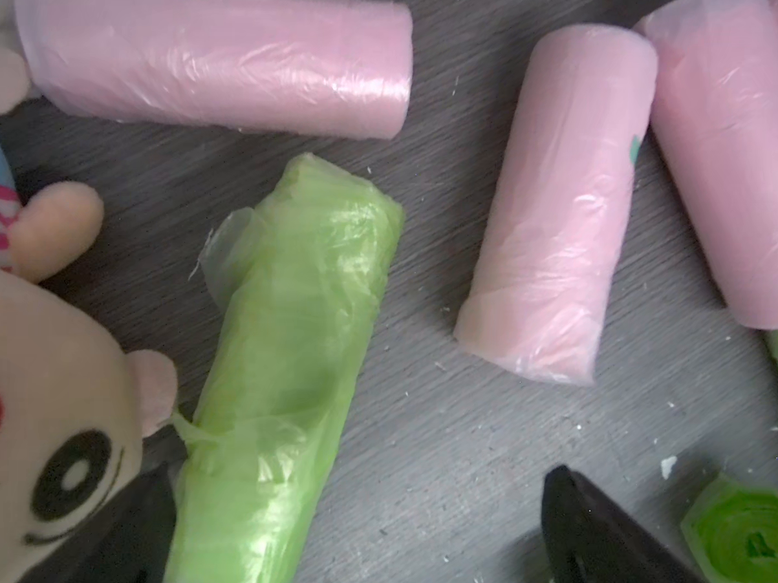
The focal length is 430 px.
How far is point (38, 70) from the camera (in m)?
0.145
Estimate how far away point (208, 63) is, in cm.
15.3
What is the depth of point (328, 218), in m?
0.144
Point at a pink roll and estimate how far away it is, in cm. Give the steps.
Pixel: (146, 44)
Edge pixels: (16, 19), (409, 90)
Size in the image = √((409 − 16)² + (90 − 19)²) = 399 px
Real size ≈ 13.3 cm
Depth = focal length × real size / size in the image = 430 × 13.3 / 399 = 14.3 cm
